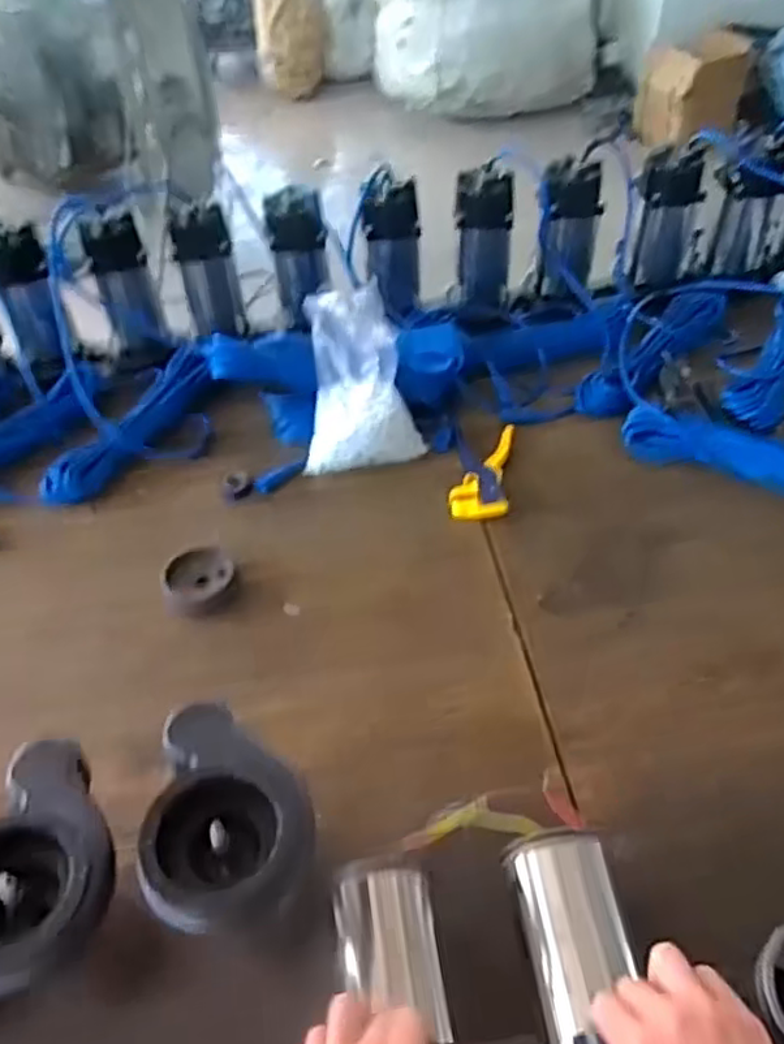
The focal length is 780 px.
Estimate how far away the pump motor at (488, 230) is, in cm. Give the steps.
Edges: (485, 164), (485, 320)
True size ≈ 24.6 cm
Apparent size = 320 − 164 = 156 px
Depth = focal length × true size / apparent size = 780 × 24.6 / 156 = 123.0 cm
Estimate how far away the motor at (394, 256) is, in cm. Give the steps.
Edges: (385, 174), (400, 320)
True size ≈ 22.7 cm
Apparent size = √((400 − 385)² + (320 − 174)²) = 147 px
Depth = focal length × true size / apparent size = 780 × 22.7 / 147 = 120.4 cm
